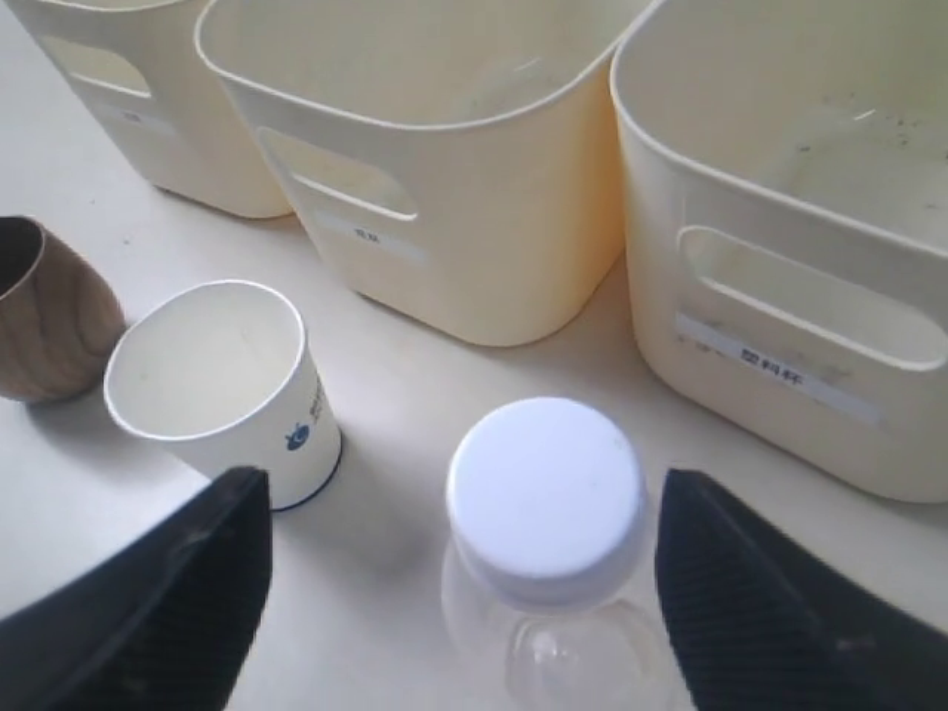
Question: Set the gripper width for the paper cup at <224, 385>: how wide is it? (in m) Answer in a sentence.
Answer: The real-world width of the paper cup at <224, 385> is close to 0.096m.

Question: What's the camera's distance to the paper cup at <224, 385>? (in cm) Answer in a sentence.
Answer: In camera coordinates, the paper cup at <224, 385> has a depth of 32.6cm.

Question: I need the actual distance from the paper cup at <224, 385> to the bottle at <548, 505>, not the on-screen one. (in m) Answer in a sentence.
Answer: Measured point to point, the paper cup at <224, 385> and the bottle at <548, 505> are 0.226m apart.

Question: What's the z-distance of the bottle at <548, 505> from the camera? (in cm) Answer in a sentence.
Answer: The camera sees the bottle at <548, 505> at a depth of 13.7cm.

